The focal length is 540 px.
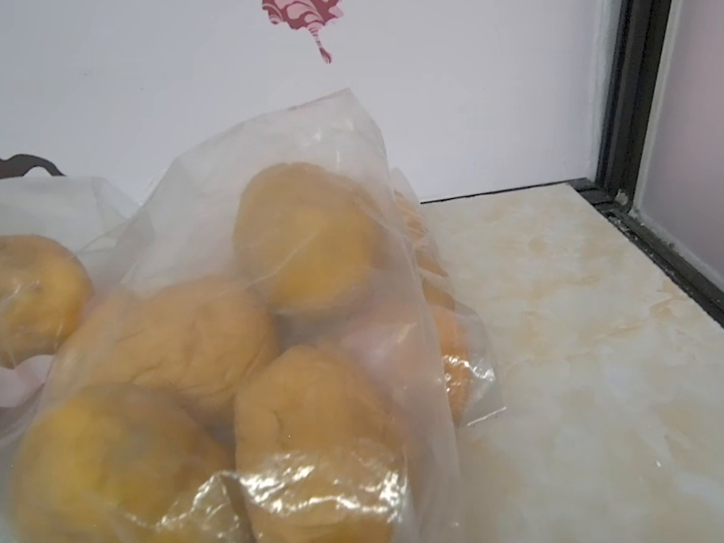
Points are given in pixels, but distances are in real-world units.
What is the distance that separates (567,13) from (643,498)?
0.406 meters

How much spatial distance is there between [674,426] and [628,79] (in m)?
0.333

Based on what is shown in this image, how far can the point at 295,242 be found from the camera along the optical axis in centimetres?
24.0

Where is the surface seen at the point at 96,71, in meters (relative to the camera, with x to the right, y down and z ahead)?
(-0.199, -0.141, 0.451)

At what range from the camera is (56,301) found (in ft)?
0.854

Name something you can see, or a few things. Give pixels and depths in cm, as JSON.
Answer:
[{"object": "potatoes", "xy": [172, 347], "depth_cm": 21.4}]

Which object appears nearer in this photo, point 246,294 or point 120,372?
point 120,372

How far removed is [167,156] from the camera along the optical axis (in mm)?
482

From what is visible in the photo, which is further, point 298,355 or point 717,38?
point 717,38

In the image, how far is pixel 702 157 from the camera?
1.291 feet

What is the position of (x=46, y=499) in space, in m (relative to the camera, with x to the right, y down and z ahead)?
(-0.092, 0.064, 0.168)

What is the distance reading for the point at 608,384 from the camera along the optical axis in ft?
0.880

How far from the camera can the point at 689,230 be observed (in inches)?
16.37

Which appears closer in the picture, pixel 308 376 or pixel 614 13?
pixel 308 376

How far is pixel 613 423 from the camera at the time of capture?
0.247 m

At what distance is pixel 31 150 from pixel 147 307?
0.308 meters

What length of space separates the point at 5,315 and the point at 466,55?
1.265 feet

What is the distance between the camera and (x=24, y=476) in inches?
6.87
